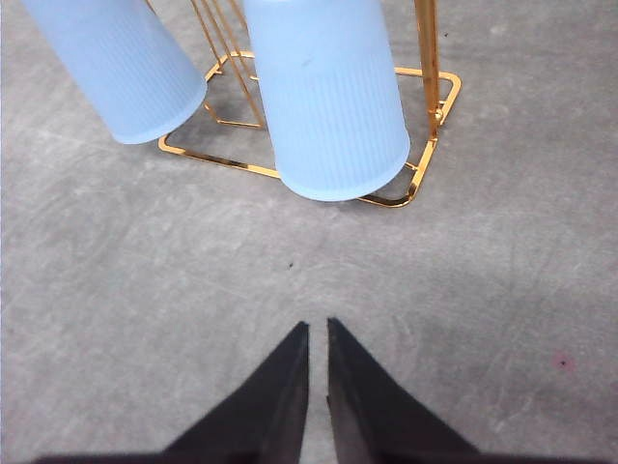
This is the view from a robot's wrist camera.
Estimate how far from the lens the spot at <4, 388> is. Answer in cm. about 28.5 centimeters
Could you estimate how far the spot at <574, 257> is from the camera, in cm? about 24.1 centimeters
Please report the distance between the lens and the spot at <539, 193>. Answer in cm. about 26.7 centimeters
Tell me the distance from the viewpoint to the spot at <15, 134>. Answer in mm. about 450 millimeters
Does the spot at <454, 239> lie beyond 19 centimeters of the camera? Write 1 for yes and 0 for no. 1
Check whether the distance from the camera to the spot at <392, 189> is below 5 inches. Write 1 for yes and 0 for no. 0
